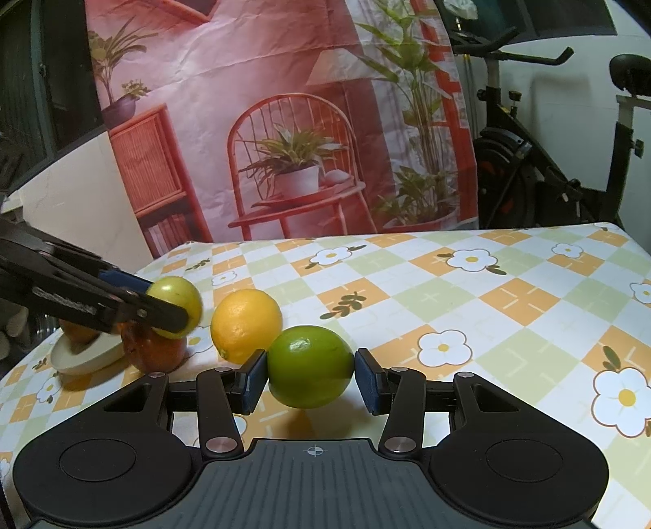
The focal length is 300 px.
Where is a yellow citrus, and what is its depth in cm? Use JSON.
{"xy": [246, 320], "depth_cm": 21.6}
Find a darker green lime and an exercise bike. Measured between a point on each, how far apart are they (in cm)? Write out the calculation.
Darker green lime: pixel (310, 366), depth ≈ 12.5 cm
Exercise bike: pixel (549, 162), depth ≈ 76.9 cm
Gap in the image plane ≈ 96.3 cm
Depth gap = 76.9 - 12.5 = 64.4 cm
Total distance = sqrt(gap in the image plane^2 + depth gap^2) = sqrt(96.3^2 + 64.4^2) = 115.8 cm
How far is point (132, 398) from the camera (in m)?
0.073
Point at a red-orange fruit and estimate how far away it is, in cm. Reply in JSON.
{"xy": [154, 352], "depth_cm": 23.0}
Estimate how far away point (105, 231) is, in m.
1.080
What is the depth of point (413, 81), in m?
0.871
